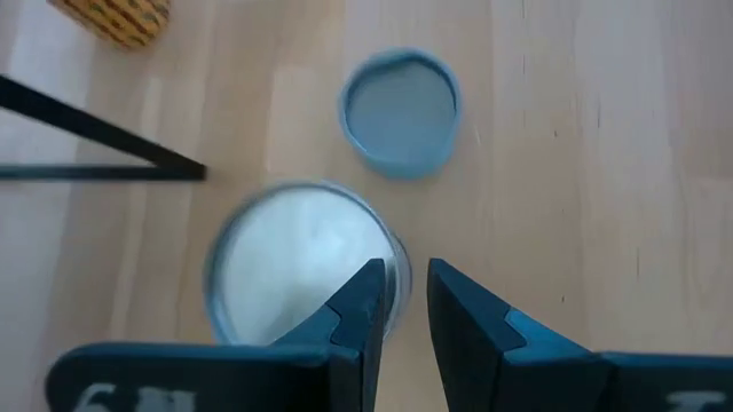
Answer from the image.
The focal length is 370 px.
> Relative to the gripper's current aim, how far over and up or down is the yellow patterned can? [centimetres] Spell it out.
Seventeen centimetres left, nine centimetres up.
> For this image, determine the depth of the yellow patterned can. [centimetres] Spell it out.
Twenty-five centimetres.
